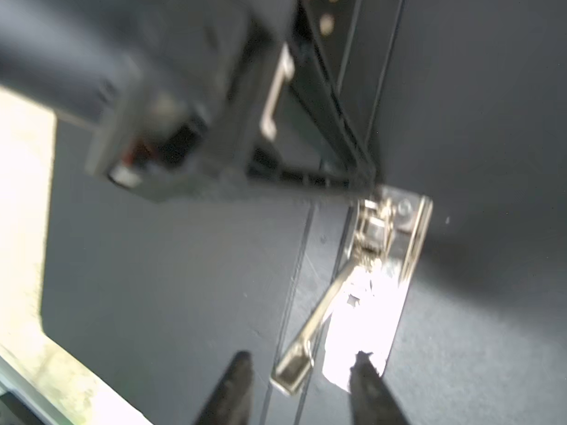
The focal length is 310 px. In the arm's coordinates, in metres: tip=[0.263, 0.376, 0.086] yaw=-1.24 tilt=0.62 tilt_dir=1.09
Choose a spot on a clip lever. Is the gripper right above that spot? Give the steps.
Clip lever: pixel (295, 359)
Going straight down, the gripper lands at: (359, 297)
Error right in the image ~ -0.011 m
Error up in the image ~ -0.008 m
Image right, in the arm's axes = (cos(yaw), sin(yaw)) = (cos(-1.24), sin(-1.24)) = (0.325, -0.946)
Image up, in the arm's axes = (-sin(yaw), cos(yaw)) = (0.946, 0.325)
Move = error right * image right + error up * image up = -0.011 * (0.325, -0.946) + (-0.008) * (0.946, 0.325) = (-0.011, 0.008) m
Target = tip + move = (0.263, 0.376) + (-0.011, 0.008) = (0.252, 0.384) m
Distance to move = sqrt((-0.011)**2 + 0.008**2) = 0.014 m
Lined up (within 0.02 m)? 0.014 < 0.02, so yes
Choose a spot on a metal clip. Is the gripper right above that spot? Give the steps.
Metal clip: pixel (381, 268)
Going straight down, the gripper lands at: (359, 297)
Error right in the image ~ 0.011 m
Error up in the image ~ 0.015 m
Image right, in the arm's axes = (cos(yaw), sin(yaw)) = (cos(-1.24), sin(-1.24)) = (0.325, -0.946)
Image up, in the arm's axes = (-sin(yaw), cos(yaw)) = (0.946, 0.325)
Move = error right * image right + error up * image up = 0.011 * (0.325, -0.946) + 0.015 * (0.946, 0.325) = (0.018, -0.006) m
Target = tip + move = (0.263, 0.376) + (0.018, -0.006) = (0.281, 0.370) m
Distance to move = sqrt(0.018**2 + (-0.006)**2) = 0.019 m
Lined up (within 0.02 m)? 0.019 < 0.02, so yes
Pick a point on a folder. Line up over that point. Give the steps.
Folder: pixel (558, 115)
Going straight down, the gripper lands at: (359, 297)
Error right in the image ~ 0.078 m
Error up in the image ~ 0.079 m
Image right, in the arm's axes = (cos(yaw), sin(yaw)) = (cos(-1.24), sin(-1.24)) = (0.325, -0.946)
Image up, in the arm's axes = (-sin(yaw), cos(yaw)) = (0.946, 0.325)
Move = error right * image right + error up * image up = 0.078 * (0.325, -0.946) + 0.079 * (0.946, 0.325) = (0.100, -0.048) m
Target = tip + move = (0.263, 0.376) + (0.100, -0.048) = (0.363, 0.328) m
Distance to move = sqrt(0.100**2 + (-0.048)**2) = 0.111 m
Lined up before moving (within 0.02 m)? 0.111 >= 0.02, so no
